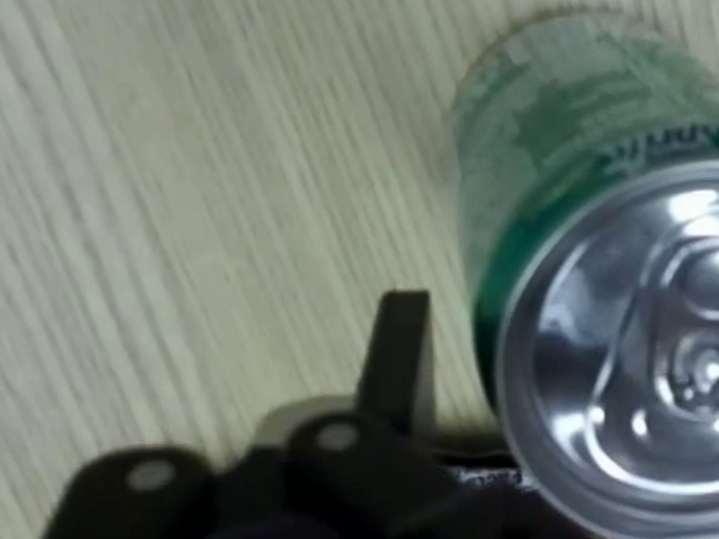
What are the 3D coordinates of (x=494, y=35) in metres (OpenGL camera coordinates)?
(0.028, 0.048, -0.218)

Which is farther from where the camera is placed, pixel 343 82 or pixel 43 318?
pixel 43 318

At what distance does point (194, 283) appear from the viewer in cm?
24.3

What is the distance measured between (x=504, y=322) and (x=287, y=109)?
106mm

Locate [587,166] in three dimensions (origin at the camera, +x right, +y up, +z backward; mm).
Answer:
(29, 13, -131)

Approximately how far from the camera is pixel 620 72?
0.521 feet

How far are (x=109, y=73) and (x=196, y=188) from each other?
29mm

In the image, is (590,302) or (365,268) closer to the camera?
(590,302)

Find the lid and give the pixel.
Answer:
(708, 355)

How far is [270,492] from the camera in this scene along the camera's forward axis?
0.119 meters

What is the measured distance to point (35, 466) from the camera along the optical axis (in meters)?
0.264

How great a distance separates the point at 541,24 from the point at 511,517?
0.420ft

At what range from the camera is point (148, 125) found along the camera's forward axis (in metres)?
0.229

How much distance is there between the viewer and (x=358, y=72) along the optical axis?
0.222 m

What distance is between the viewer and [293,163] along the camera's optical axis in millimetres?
231

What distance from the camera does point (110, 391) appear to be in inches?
10.05

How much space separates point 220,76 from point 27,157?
0.044 metres

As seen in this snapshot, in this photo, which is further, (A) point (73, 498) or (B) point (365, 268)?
(B) point (365, 268)
